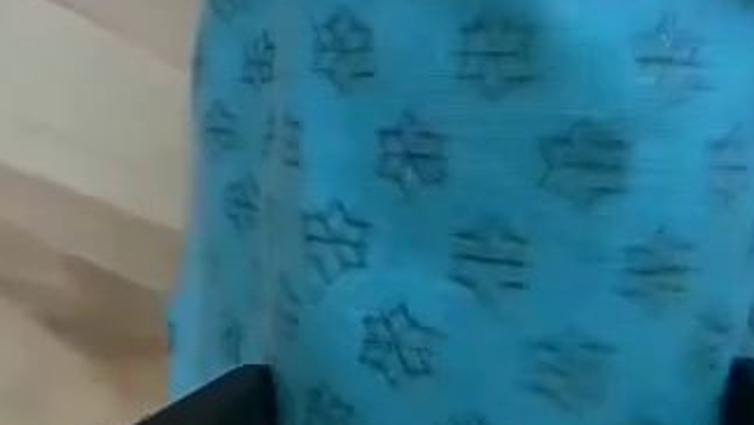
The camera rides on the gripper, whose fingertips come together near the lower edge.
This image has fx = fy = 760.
Specify the displacement of the fingertips to the cloth at column 566, row 260, resolved along the gripper's left-right, up-down and forward-back axes.
1) right by 3 millimetres / down by 27 millimetres / back by 15 millimetres 2) right by 3 millimetres / up by 27 millimetres / back by 15 millimetres
Answer:
2
